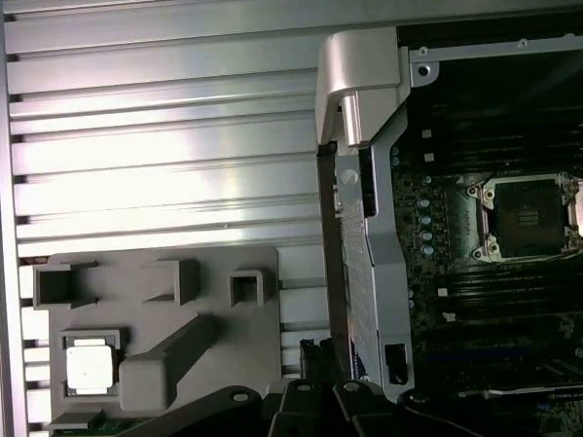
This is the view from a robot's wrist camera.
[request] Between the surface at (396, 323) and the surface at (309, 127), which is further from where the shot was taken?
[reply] the surface at (309, 127)
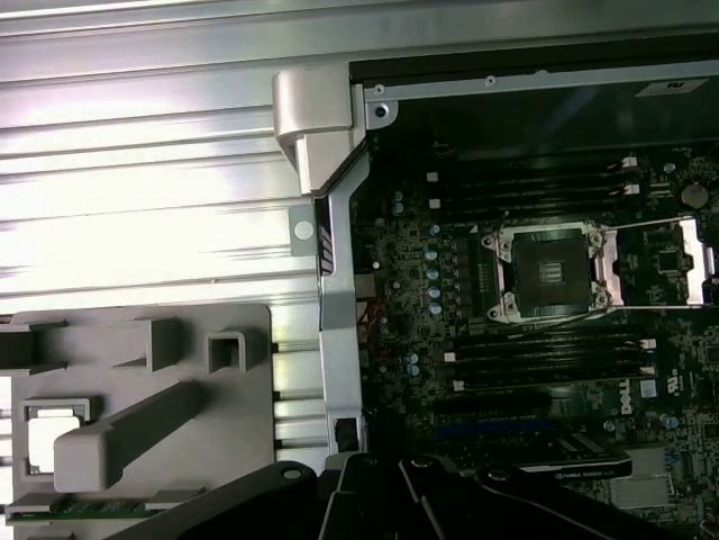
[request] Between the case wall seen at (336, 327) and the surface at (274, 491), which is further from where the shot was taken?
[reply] the case wall seen at (336, 327)
